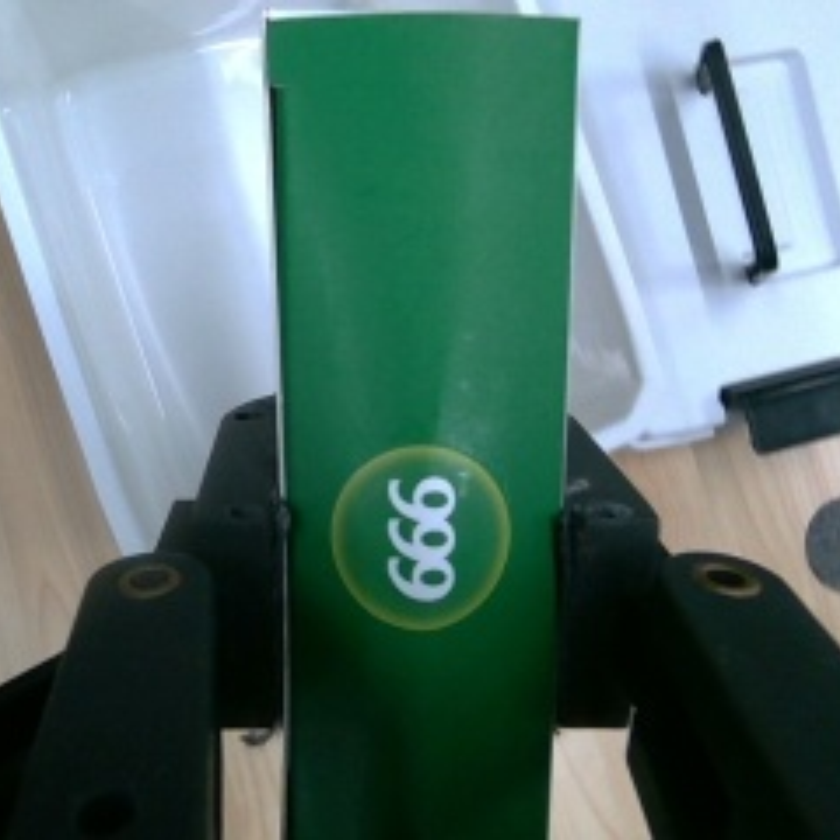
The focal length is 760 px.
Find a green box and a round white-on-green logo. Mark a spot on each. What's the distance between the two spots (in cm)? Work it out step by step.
Green box: pixel (421, 99), depth ≈ 7.3 cm
Round white-on-green logo: pixel (421, 505), depth ≈ 7.8 cm
Offset across the image ≈ 4.0 cm
Depth offset = 7.8 - 7.3 = 0.5 cm
Straight-line distance = √(offset across the image² + depth offset²) = √(4.0² + 0.5²) = 4.0 cm
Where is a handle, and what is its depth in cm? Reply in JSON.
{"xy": [715, 82], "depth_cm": 32.5}
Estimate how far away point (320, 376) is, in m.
0.077
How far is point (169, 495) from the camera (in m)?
0.344
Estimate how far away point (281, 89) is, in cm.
7.4
